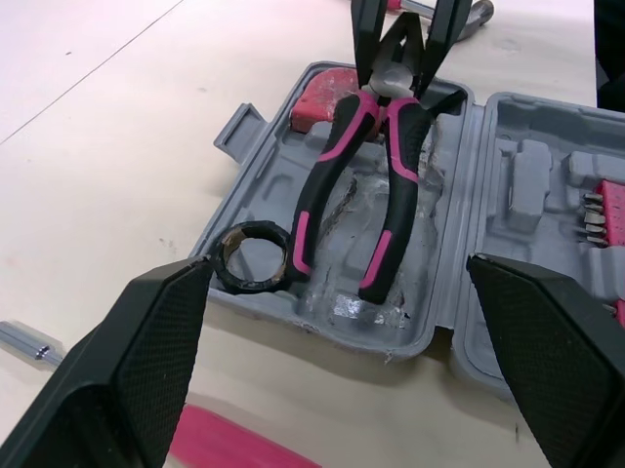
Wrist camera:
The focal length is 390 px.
(1) I want to know how far the surface at [320, 114] is from the camera. Report lengths in mm. Answer in JSON.
Solution: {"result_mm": 248}
(2) The surface at [537, 272] closer than the surface at [434, 392]? Answer in JSON.
Solution: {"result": true}
(3) What distance is there between the surface at [335, 131] and the surface at [256, 382], in mm? Answer in JSON.
Solution: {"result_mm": 131}
(4) Could you work out the distance between the surface at [537, 272] and the surface at [337, 112], in mm? Answer in JSON.
Solution: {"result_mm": 144}
(5) camera to the surface at [256, 382] distance pls
Report lengths in mm. Answer in JSON.
Solution: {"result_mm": 186}
